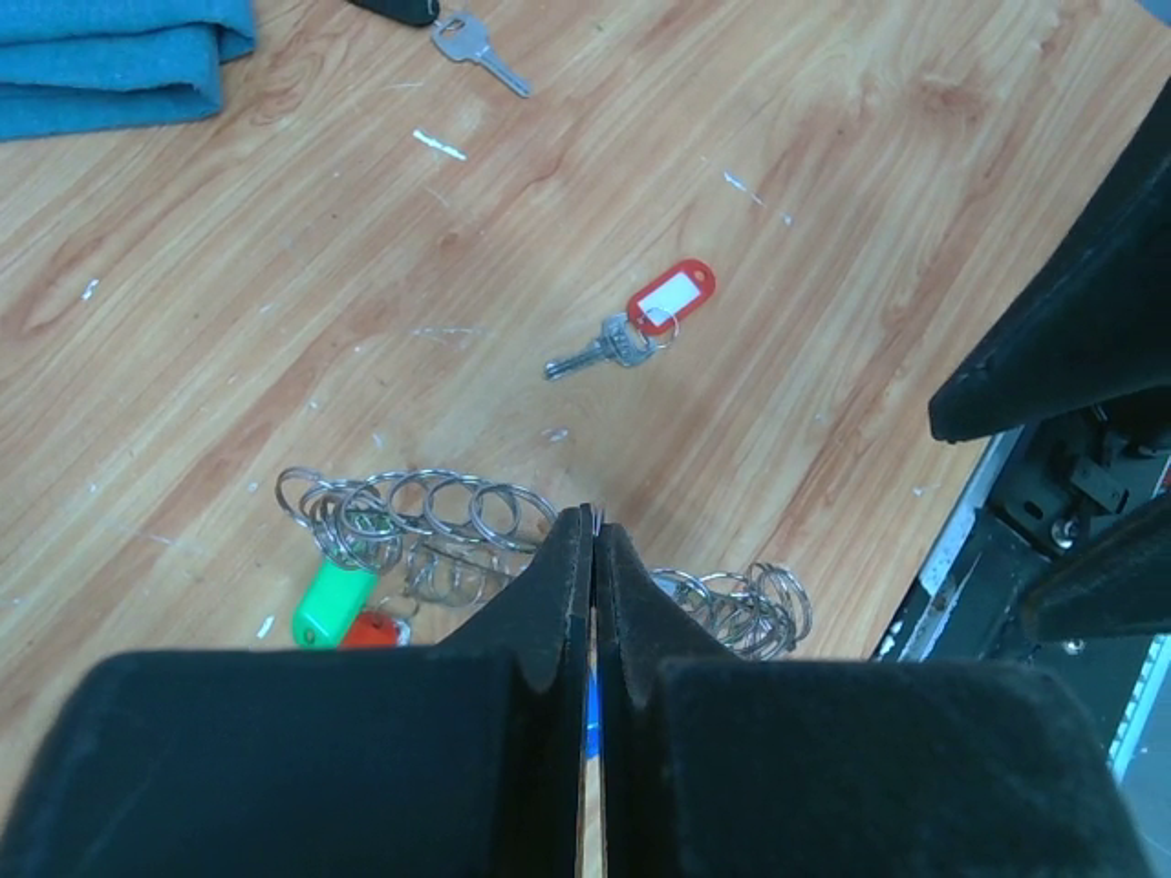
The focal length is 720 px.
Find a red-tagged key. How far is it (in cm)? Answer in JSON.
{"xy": [685, 288], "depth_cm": 33.1}
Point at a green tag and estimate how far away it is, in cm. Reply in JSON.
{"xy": [335, 599], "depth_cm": 26.2}
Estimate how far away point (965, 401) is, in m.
0.152
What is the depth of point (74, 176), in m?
0.289
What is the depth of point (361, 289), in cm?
30.3
